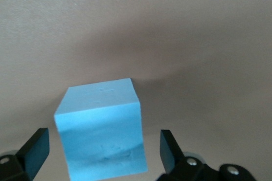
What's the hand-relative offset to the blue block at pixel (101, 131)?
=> 0 centimeters left, then 2 centimeters up, then 3 centimeters back
